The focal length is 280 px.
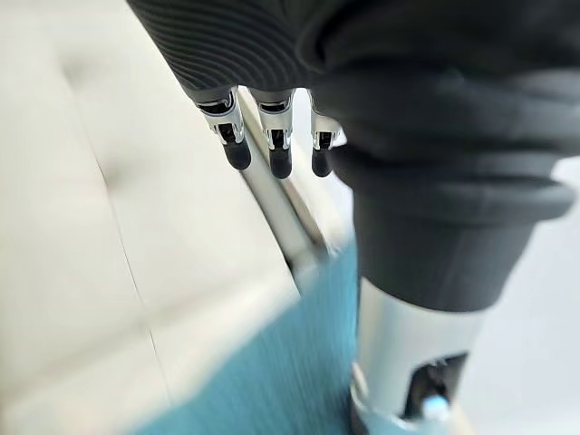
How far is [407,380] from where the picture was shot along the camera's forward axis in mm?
84

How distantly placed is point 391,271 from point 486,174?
0.03 meters

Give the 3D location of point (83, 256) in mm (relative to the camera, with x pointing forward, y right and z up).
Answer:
(386, -288, -30)

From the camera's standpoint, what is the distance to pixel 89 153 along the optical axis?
17.56 inches

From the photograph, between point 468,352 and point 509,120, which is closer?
point 509,120

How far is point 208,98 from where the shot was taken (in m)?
0.12

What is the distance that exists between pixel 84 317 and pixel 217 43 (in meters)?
0.41

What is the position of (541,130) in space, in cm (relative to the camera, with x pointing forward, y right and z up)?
(5.0, 4.3, 1.8)

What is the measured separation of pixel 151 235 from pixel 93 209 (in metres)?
0.09

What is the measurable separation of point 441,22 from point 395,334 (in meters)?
0.07

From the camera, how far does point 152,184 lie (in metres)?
0.45

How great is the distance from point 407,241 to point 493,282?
0.02 m

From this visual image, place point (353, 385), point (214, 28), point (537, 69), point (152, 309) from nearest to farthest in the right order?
point (537, 69) → point (214, 28) → point (353, 385) → point (152, 309)

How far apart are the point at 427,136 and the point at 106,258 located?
0.44 m

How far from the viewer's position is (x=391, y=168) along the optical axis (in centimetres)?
6.1

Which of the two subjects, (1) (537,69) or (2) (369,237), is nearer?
(1) (537,69)

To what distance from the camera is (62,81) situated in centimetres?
48.3

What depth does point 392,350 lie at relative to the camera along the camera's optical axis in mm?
80

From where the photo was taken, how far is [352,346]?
0.398 feet

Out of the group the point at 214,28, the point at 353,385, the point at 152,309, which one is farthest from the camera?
the point at 152,309

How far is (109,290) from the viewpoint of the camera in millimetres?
375

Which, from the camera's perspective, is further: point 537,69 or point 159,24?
point 159,24

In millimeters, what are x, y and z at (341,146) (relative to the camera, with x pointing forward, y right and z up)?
(71, 11, 22)
